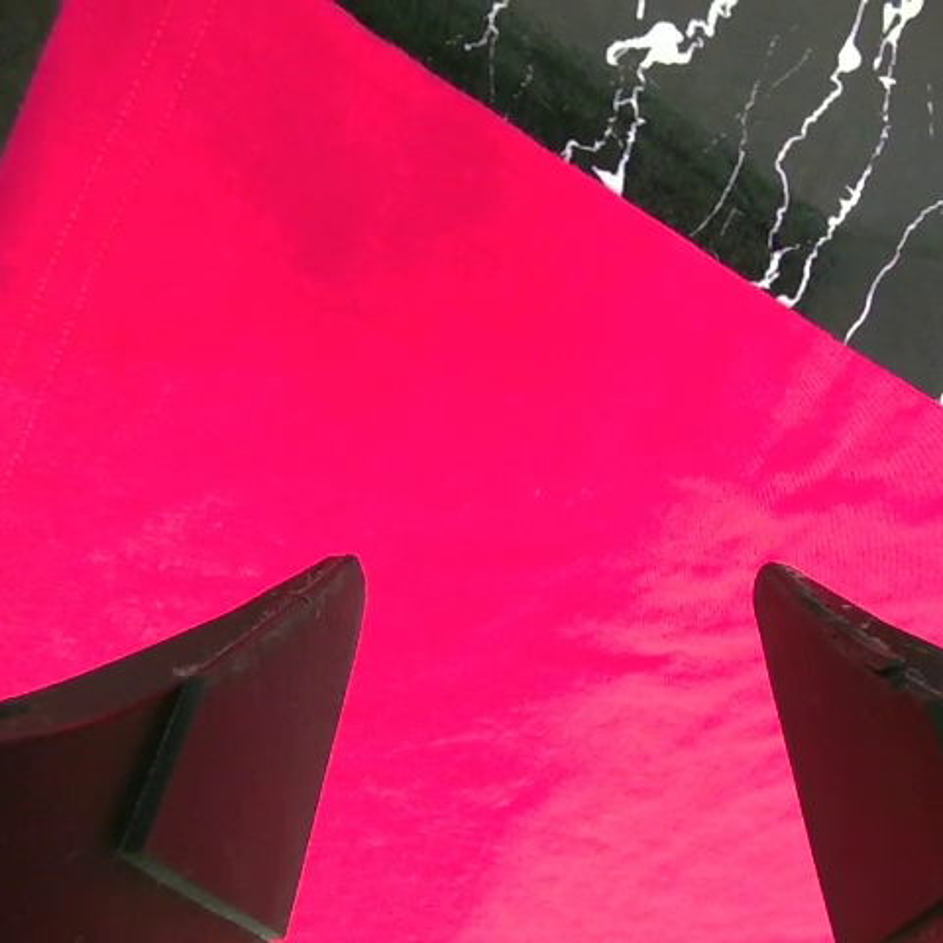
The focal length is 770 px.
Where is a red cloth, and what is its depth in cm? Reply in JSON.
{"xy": [283, 313], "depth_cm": 17.9}
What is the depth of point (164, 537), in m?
0.19
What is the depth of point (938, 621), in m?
0.31
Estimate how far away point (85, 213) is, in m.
0.16
